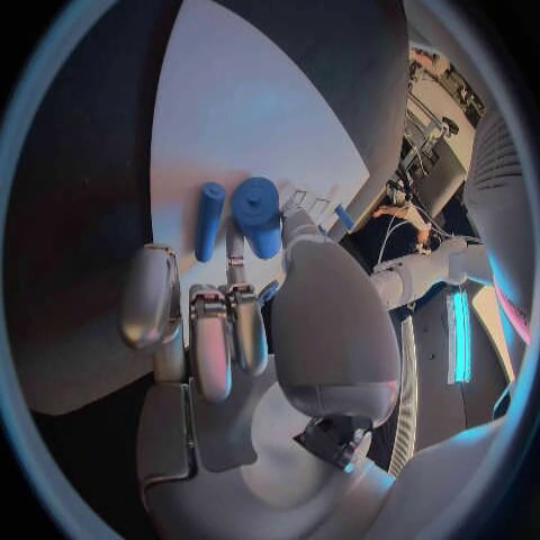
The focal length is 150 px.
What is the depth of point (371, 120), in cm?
13.2
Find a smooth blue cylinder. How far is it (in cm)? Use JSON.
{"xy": [213, 196], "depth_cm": 7.9}
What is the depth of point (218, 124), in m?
0.063
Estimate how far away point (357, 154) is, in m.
0.174
